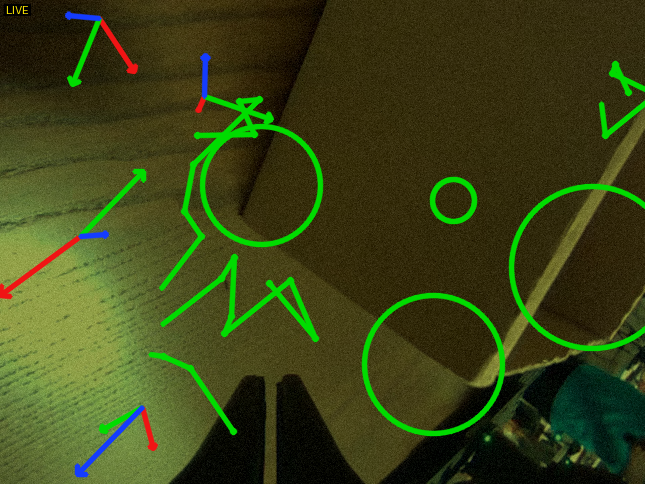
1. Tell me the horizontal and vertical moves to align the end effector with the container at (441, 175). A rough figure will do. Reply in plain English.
In its own frame, the gripper should go toward the container at (441, 175) by 5 cm right and 4 cm up.
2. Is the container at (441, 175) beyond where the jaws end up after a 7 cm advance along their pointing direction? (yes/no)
No
